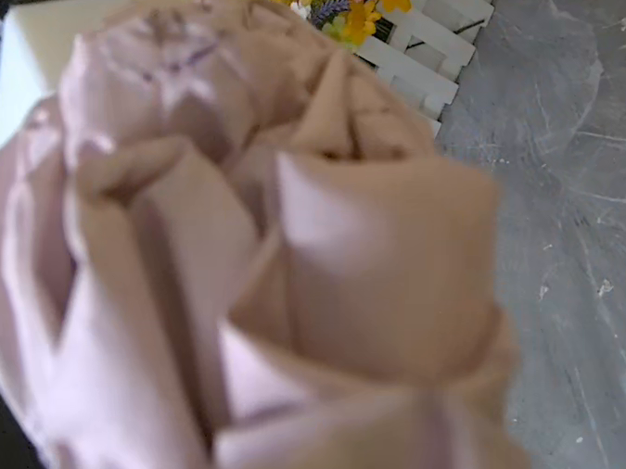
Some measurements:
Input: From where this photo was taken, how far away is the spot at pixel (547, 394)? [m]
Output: Looks like 0.442 m.
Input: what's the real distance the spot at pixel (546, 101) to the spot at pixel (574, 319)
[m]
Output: 0.152 m or so.
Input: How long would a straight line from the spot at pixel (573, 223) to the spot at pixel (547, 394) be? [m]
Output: About 0.105 m, straight-line.
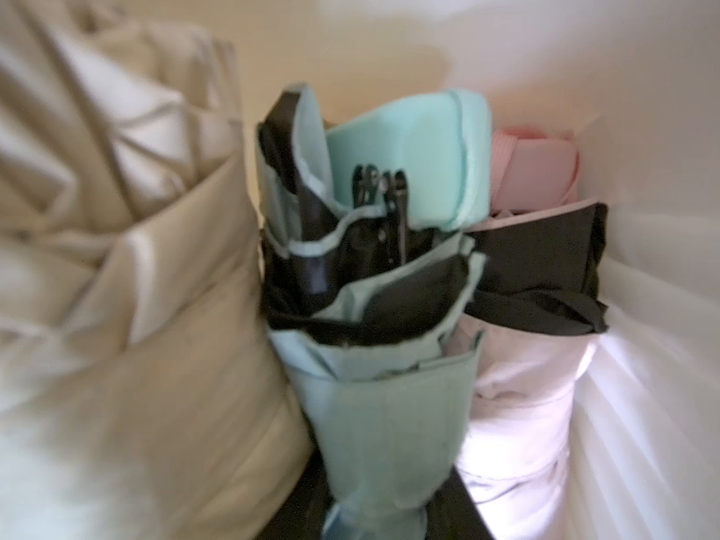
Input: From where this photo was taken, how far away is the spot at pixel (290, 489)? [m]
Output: Looks like 0.068 m.
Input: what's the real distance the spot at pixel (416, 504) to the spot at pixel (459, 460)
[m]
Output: 0.046 m or so.
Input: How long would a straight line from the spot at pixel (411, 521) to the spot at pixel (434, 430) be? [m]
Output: About 0.021 m, straight-line.
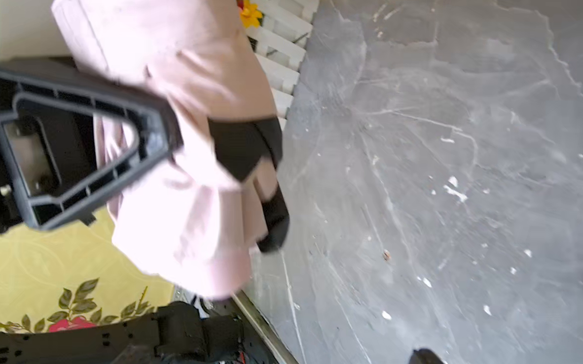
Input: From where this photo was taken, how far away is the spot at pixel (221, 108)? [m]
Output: Looks like 0.125 m.
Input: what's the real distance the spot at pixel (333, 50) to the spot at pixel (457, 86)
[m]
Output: 0.199 m or so.
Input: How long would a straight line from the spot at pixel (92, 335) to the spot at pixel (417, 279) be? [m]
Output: About 0.410 m, straight-line.
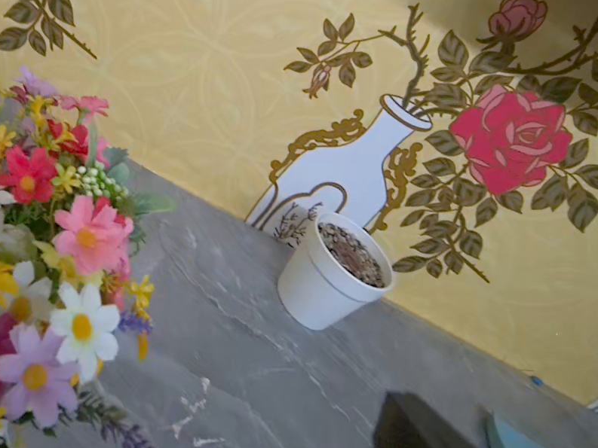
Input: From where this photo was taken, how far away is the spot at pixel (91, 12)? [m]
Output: Looks like 0.472 m.
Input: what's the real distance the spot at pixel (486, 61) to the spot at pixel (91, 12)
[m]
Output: 0.403 m or so.
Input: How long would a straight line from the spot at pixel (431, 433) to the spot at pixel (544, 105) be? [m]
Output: About 0.572 m, straight-line.
